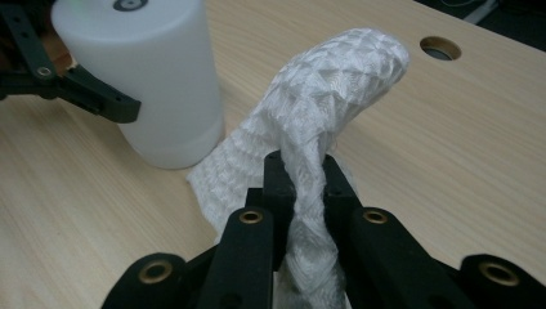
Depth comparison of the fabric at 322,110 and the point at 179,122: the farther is the point at 179,122.
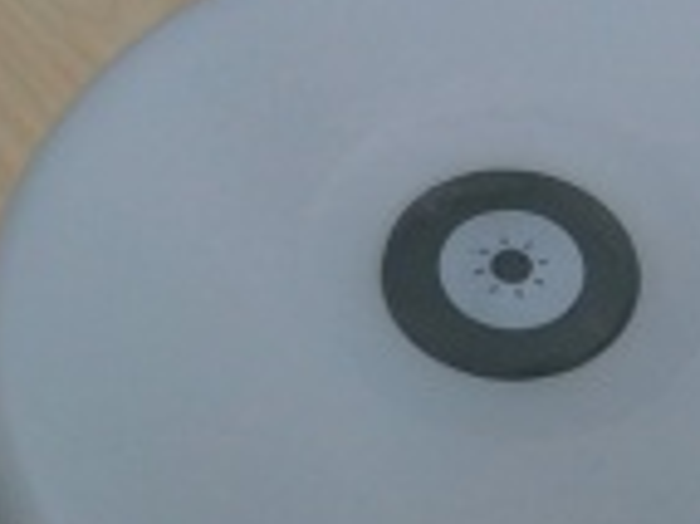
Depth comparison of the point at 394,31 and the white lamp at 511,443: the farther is the point at 394,31.
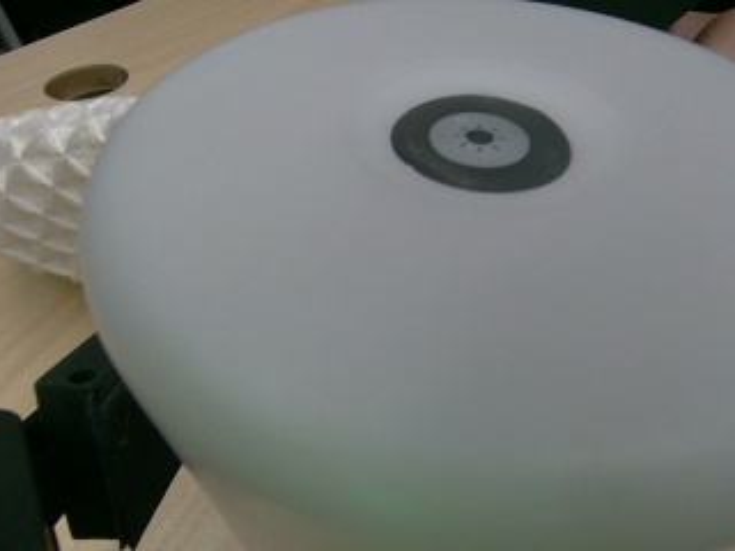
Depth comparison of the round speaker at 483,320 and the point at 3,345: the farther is the point at 3,345.
